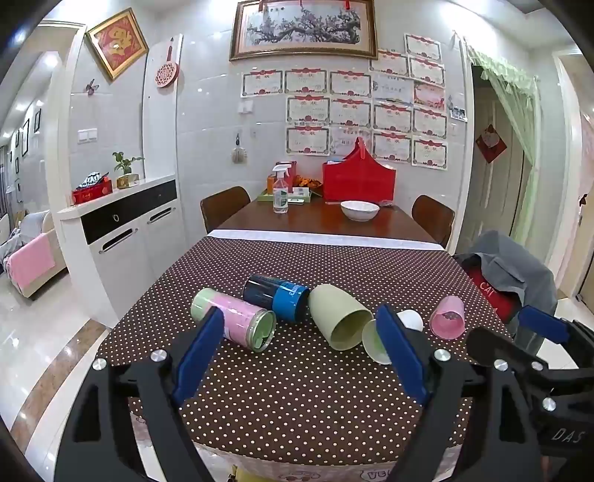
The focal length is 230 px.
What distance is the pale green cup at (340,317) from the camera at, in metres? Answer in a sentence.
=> The camera is 0.307 m from the pale green cup at (340,317).
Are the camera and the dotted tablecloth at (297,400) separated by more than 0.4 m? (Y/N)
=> N
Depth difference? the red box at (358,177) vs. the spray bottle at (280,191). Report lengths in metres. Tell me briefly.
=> Around 0.227 m, I think.
